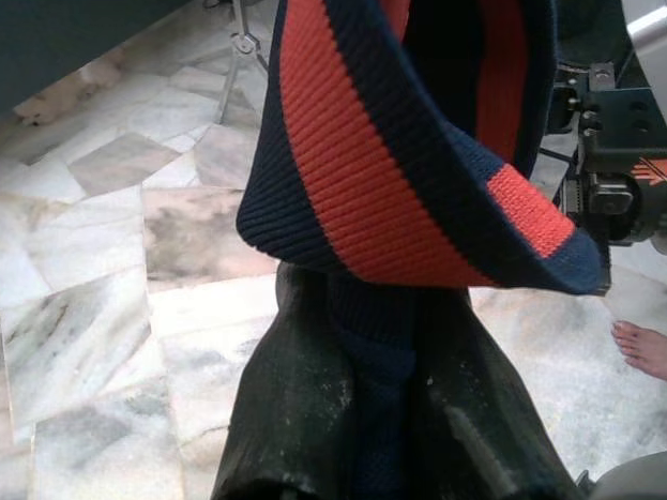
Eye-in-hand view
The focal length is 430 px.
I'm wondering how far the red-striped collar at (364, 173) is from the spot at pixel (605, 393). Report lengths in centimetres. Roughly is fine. Best guess: 94cm.
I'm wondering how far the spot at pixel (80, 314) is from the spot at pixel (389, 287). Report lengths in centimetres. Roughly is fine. Best guess: 108cm.
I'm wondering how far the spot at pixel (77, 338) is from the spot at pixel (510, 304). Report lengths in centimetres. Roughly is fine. Best guess: 94cm.
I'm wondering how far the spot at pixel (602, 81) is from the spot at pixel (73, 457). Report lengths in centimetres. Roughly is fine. Best guess: 96cm.
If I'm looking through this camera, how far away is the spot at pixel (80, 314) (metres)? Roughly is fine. 0.96m or so.
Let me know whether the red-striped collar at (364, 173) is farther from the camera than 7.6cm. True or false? False.
